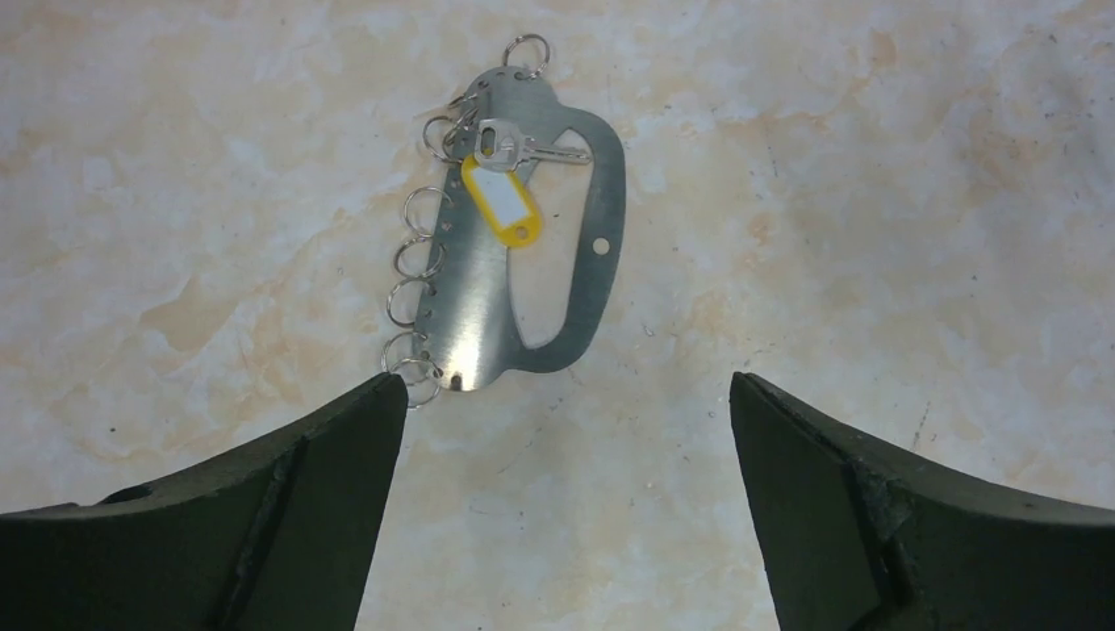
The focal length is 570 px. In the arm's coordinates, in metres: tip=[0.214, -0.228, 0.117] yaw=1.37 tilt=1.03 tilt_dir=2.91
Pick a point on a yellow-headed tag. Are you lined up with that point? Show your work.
Yellow-headed tag: at (504, 209)
Spot straight below the gripper: (553, 396)
Offset right in the image ≈ -0.023 m
Offset up in the image ≈ 0.084 m
Image right, in the arm's axes = (cos(yaw), sin(yaw)) = (cos(1.37), sin(1.37)) = (0.199, 0.980)
Image up, in the arm's axes = (-sin(yaw), cos(yaw)) = (-0.980, 0.199)
Move = offset right × image right + offset up × image up = -0.023 × (0.199, 0.980) + 0.084 × (-0.980, 0.199) = (-0.087, -0.006) m
Target = tip + move = (0.214, -0.228) + (-0.087, -0.006) = (0.127, -0.234) m
Distance to move = √((-0.087)² + (-0.006)²) = 0.087 m
Lined up (within 0.02 m)? 0.087 ≥ 0.02, so no
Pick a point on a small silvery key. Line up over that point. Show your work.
Small silvery key: at (506, 143)
Spot straight below the gripper: (553, 396)
Offset right in the image ≈ -0.023 m
Offset up in the image ≈ 0.116 m
Image right, in the arm's axes = (cos(yaw), sin(yaw)) = (cos(1.37), sin(1.37)) = (0.199, 0.980)
Image up, in the arm's axes = (-sin(yaw), cos(yaw)) = (-0.980, 0.199)
Move = offset right × image right + offset up × image up = -0.023 × (0.199, 0.980) + 0.116 × (-0.980, 0.199) = (-0.118, 0.001) m
Target = tip + move = (0.214, -0.228) + (-0.118, 0.001) = (0.096, -0.227) m
Distance to move = √((-0.118)² + 0.001²) = 0.118 m
Already lined up (within 0.02 m)? 0.118 ≥ 0.02, so no
